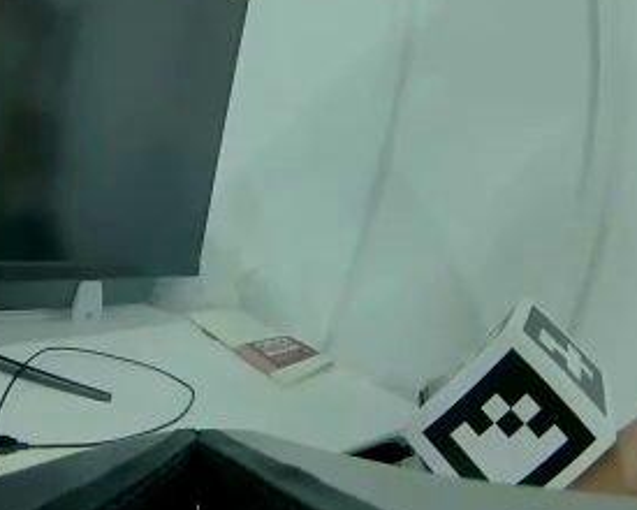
Prompt: Now find how far pixel (455, 73) is from pixel (427, 457). Use millimetres.
Response: Roughly 545 millimetres.

Prompt: Now find how far pixel (163, 202) is from pixel (89, 314). Use millimetres.
Response: Roughly 200 millimetres.

Prompt: Now find how far pixel (72, 325) is from pixel (130, 323). Use millimetres.
Response: Roughly 87 millimetres.

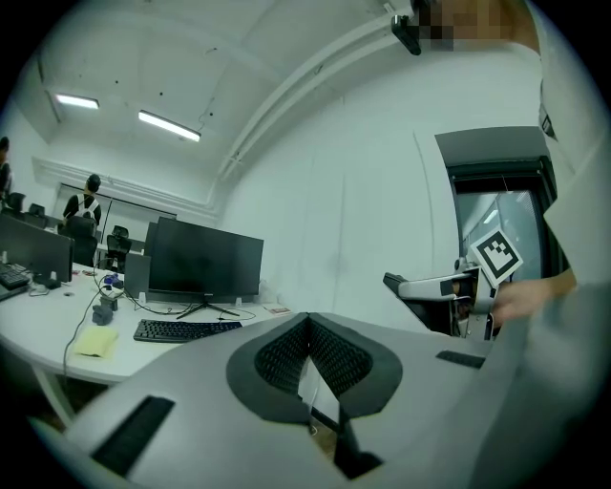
Prompt: Now find how far pixel (218, 208) is from pixel (231, 214). Use millimetres.
Response: Roughly 814 millimetres.

Prompt: Now find how far pixel (437, 275) is from pixel (427, 312). Use millimetres.
Response: Roughly 439 millimetres.

Prompt: Now find how far pixel (292, 111) is from pixel (263, 115). Use millimetres.
Response: Roughly 573 millimetres.

